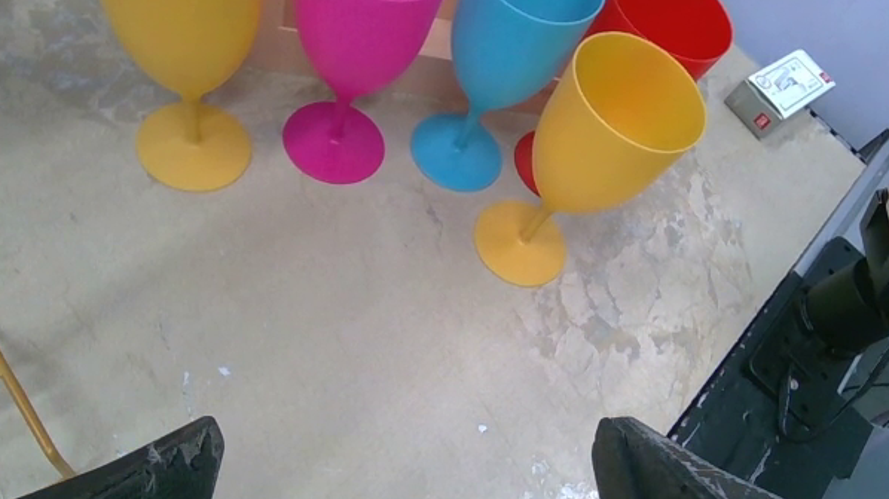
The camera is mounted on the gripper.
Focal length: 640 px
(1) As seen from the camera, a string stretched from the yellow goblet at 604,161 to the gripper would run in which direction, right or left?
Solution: left
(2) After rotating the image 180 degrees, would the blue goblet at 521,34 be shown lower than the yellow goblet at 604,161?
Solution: yes
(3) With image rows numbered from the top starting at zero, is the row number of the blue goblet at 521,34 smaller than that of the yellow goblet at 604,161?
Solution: yes
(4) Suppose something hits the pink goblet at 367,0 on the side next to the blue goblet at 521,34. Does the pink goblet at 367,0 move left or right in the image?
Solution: left
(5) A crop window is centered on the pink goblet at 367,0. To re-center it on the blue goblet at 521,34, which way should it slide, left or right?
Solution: right
